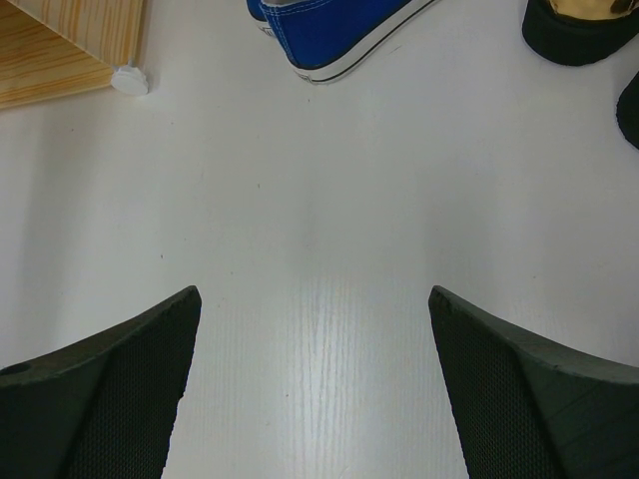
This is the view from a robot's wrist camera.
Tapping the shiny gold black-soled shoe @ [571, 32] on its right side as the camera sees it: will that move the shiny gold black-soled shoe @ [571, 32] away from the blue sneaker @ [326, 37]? no
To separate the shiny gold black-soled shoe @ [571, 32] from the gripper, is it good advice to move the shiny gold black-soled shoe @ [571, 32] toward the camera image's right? yes
